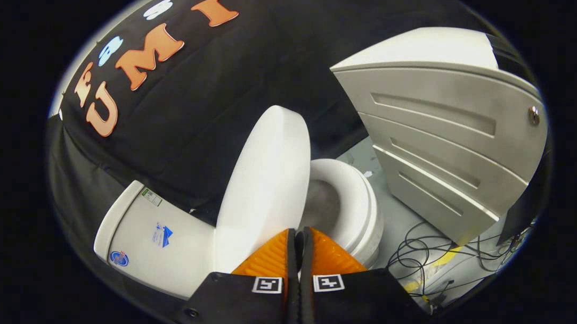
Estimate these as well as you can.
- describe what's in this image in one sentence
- A wide-angle wrist view shows a gripper in front of a white toilet-like fixture, with a pale panelled piece to the right, cables on the floor and a black cloth with letters on it behind.
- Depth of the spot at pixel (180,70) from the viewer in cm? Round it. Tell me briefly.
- It's about 72 centimetres away.
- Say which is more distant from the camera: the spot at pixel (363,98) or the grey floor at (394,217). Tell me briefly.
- It's the grey floor at (394,217).
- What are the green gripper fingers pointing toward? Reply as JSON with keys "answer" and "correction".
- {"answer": "a white toilet-like fixture with its lid raised", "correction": "the gripper fingers are orange, not green"}
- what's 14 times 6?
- 14 times 6 is 84.
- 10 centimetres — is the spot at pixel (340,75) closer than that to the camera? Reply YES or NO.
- NO
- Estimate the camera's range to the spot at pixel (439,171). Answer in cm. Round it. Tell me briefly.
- Roughly 22 centimetres.
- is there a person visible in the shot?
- No, there's no person in view.
